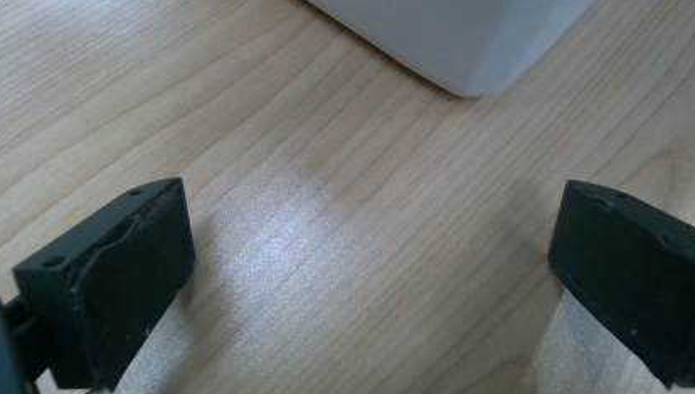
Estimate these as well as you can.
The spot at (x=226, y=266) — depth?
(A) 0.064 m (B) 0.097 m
(B)
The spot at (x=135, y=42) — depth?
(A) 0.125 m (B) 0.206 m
(A)
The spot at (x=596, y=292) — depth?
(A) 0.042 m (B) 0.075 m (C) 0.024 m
(B)
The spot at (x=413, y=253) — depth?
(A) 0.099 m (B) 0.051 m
(A)
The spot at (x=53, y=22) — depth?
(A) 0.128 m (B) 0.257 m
(A)
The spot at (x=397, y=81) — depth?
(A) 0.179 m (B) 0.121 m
(B)
